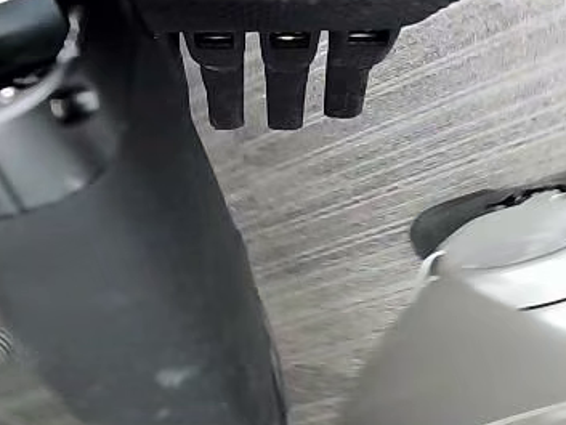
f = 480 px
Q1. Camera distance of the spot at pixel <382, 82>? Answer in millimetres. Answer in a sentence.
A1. The scene depth at the spot at pixel <382, 82> is 581 mm.

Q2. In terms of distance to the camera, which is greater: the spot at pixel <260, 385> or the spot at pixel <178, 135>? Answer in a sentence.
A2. Given the spot at pixel <260, 385> and the spot at pixel <178, 135>, the farther one from the lens is the spot at pixel <260, 385>.

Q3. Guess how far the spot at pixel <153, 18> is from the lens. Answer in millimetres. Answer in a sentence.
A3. The estimated depth of the spot at pixel <153, 18> from the camera is 77 mm.

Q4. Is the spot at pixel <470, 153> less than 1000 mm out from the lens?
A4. yes

